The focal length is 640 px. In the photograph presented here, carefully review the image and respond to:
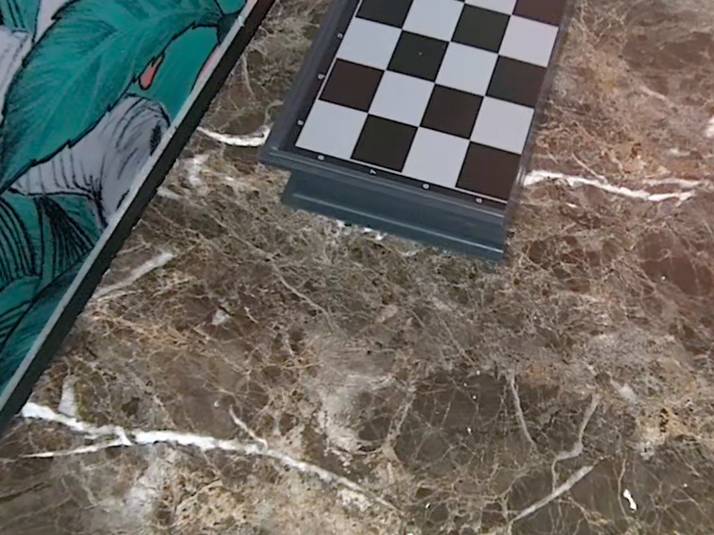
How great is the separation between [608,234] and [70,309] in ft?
0.976

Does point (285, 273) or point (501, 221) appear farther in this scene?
point (285, 273)

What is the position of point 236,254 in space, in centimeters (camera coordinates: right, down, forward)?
(-5.8, -0.5, 37.3)

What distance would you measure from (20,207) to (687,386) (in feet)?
1.154

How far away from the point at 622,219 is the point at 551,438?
0.125 meters

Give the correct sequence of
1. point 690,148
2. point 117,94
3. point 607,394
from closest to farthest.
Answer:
1. point 607,394
2. point 690,148
3. point 117,94

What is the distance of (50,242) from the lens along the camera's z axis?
0.415 m

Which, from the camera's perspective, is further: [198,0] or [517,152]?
[198,0]

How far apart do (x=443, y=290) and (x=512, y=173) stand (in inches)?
2.68

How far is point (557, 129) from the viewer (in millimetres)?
372

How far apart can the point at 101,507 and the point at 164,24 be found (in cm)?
26.7

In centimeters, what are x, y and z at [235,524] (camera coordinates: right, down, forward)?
(-5.2, 11.1, 31.2)

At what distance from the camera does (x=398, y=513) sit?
298 millimetres

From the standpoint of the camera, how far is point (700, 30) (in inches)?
15.21

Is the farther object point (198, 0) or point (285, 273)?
point (198, 0)

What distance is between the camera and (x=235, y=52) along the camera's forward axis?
497mm

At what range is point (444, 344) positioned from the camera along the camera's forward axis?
32.9cm

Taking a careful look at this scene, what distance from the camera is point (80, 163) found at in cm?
41.8

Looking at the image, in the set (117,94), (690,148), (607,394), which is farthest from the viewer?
(117,94)

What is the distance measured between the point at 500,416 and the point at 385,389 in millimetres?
59

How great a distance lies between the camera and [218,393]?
0.341 metres

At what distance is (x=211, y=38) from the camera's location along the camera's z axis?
489 millimetres

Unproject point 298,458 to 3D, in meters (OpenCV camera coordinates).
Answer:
(-0.025, 0.086, 0.319)
